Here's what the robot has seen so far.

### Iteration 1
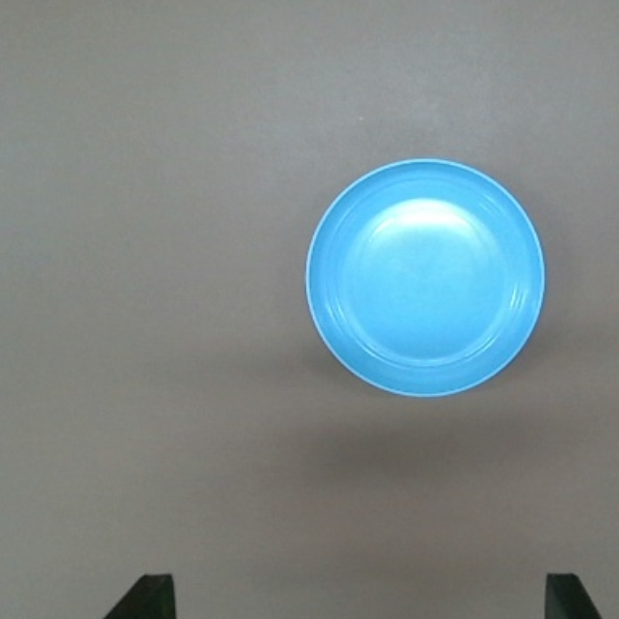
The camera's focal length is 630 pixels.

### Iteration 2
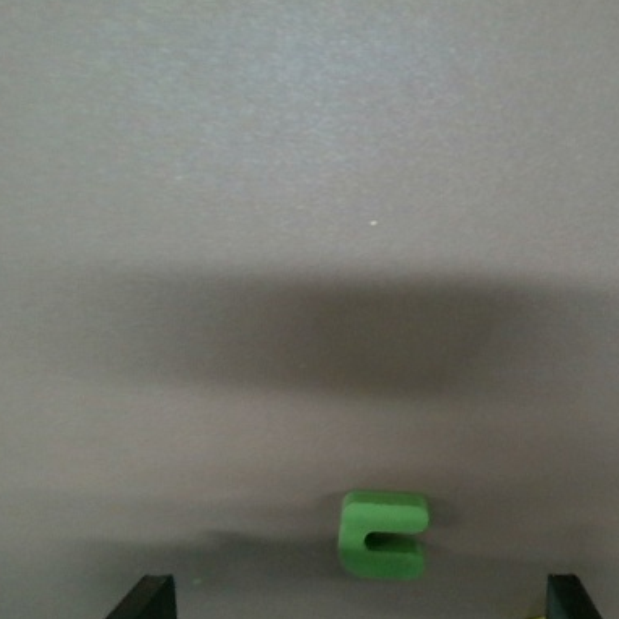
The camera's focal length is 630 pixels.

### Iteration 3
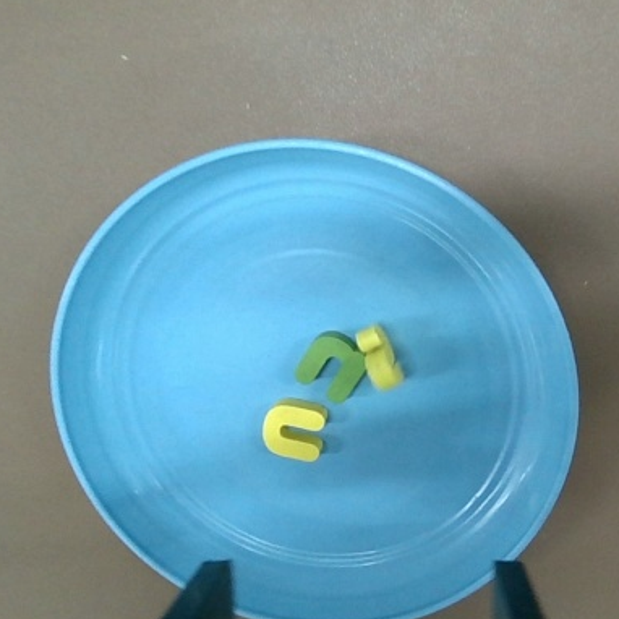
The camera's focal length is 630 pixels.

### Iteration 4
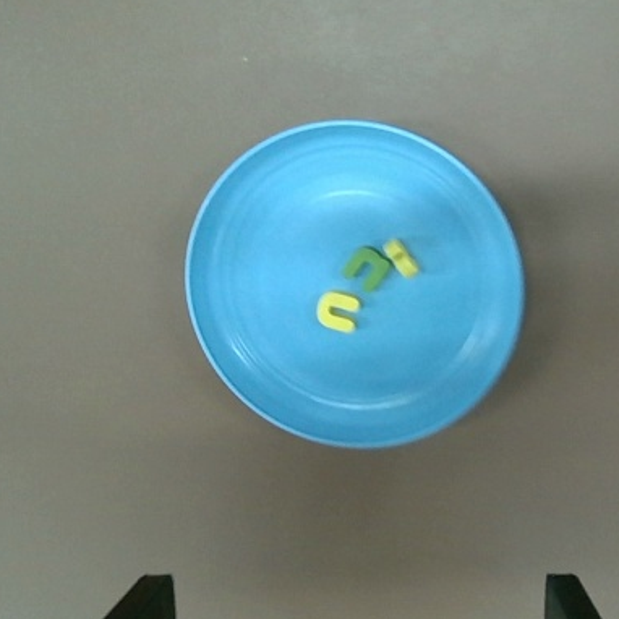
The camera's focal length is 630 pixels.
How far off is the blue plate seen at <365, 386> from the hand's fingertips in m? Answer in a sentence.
It measures 0.242 meters.
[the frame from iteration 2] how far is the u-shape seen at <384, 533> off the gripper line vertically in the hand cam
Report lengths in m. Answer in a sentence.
Shift 0.008 meters up to line up.
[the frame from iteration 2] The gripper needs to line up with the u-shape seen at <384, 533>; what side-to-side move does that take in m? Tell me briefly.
Approximately 0.005 meters right.
